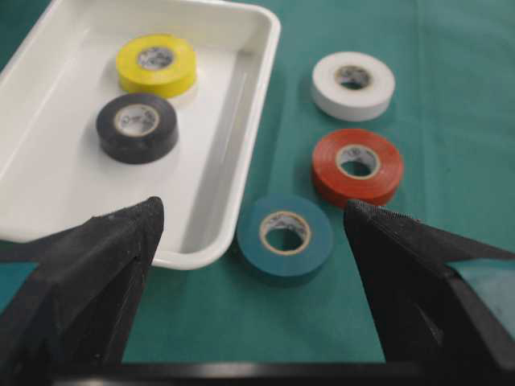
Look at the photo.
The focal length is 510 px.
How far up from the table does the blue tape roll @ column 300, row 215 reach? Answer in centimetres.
2.0cm

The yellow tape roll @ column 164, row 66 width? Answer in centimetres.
7.1cm

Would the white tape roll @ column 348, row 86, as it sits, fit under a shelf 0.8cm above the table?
No

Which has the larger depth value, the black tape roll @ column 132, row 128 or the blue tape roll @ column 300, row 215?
The black tape roll

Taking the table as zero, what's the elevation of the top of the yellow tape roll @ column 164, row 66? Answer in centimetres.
2.5cm

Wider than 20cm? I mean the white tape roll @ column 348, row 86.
No

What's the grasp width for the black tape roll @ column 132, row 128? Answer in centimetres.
6.5cm

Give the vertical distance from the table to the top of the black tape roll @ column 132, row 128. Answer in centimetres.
2.5cm

